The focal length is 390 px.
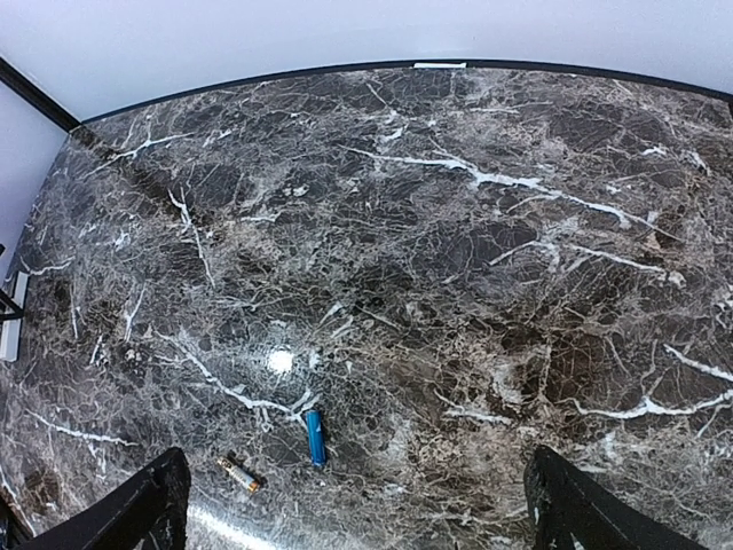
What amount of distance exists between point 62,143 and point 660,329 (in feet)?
3.483

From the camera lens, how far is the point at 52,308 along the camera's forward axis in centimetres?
46.0

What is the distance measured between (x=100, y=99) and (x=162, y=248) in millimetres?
449

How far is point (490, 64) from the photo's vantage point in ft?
1.186

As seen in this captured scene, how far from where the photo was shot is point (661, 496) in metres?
0.190

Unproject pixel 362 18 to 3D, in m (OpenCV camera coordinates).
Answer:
(0.007, -0.288, 0.375)

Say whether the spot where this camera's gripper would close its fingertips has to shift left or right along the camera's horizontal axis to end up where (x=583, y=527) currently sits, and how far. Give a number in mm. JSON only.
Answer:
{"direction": "right", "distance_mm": 49}

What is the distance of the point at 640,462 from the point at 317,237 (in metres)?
0.322

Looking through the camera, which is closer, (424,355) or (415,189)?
(424,355)

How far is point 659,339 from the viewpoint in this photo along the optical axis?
23.0 centimetres

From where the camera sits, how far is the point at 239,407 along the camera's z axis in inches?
12.44

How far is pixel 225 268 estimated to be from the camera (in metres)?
0.372

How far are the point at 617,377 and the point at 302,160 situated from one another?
1.133ft

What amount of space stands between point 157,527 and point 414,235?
0.281m

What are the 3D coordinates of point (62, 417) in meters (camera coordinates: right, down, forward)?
(-0.377, 0.182, 0.384)

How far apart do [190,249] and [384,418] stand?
26.7 cm

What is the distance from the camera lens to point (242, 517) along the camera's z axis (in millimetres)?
280

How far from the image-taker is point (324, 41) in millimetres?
417

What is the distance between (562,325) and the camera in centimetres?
25.9

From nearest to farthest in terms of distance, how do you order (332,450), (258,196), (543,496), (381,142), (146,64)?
(543,496) < (332,450) < (381,142) < (258,196) < (146,64)

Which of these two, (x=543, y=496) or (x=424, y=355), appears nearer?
(x=543, y=496)

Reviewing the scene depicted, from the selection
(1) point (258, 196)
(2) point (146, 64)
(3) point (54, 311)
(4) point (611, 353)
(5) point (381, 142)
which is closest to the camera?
(4) point (611, 353)

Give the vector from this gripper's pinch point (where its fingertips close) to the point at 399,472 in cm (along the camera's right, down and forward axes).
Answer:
(3.1, 9.1, 16.6)

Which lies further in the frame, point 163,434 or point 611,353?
point 163,434

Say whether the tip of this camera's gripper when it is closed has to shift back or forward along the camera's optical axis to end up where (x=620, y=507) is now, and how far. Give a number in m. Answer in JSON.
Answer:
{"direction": "back", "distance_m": 0.036}

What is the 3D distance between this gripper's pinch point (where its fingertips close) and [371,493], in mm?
199

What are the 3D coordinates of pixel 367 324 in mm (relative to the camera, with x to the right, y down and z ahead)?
(9, 39, 307)
